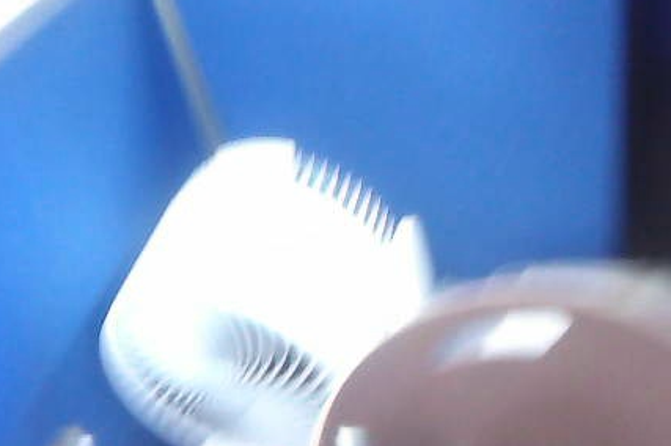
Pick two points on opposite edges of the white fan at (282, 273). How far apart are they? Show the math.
Actual size ≈ 29.6 cm
Endpoints: (168, 441), (350, 175)
Apparent size = sqrt((350 - 168)^2 + (441 - 175)^2) = 322 px
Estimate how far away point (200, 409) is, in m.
0.531
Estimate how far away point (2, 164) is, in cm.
47.7
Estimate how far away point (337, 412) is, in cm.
34.8
